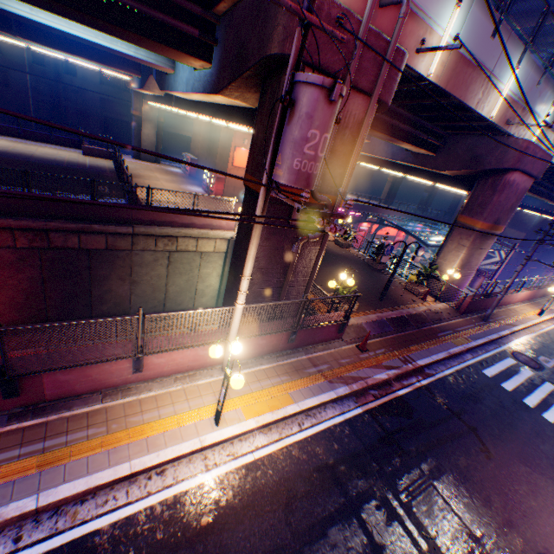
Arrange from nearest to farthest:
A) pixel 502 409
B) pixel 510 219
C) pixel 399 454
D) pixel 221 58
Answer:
1. pixel 399 454
2. pixel 221 58
3. pixel 502 409
4. pixel 510 219

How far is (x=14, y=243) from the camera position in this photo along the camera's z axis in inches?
507

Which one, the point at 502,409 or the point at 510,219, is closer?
the point at 502,409

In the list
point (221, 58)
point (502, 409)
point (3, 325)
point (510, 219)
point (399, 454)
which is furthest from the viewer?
point (510, 219)

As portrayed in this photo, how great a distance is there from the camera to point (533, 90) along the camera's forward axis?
41.7ft

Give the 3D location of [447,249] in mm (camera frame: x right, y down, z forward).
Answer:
(10473, -1670, 16969)

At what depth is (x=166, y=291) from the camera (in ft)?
59.2

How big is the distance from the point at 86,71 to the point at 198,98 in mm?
34436

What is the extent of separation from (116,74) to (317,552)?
34203mm

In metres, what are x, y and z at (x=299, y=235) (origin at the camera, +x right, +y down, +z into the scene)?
(0.73, -1.37, 9.22)

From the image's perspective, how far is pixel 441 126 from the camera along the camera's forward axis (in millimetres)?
15938

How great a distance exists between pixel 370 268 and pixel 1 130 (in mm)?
35572

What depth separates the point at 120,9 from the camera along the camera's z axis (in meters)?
7.54

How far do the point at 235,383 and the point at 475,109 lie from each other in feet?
46.3

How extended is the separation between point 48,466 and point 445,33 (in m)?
15.2

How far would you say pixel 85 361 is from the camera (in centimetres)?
583

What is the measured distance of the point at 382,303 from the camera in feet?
47.6

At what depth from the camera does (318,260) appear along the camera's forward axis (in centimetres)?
979

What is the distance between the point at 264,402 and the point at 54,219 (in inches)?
528

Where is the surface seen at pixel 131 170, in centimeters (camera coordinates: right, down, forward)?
(-1404, -1021, 2667)

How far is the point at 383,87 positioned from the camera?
785 cm

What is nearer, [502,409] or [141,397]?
[141,397]
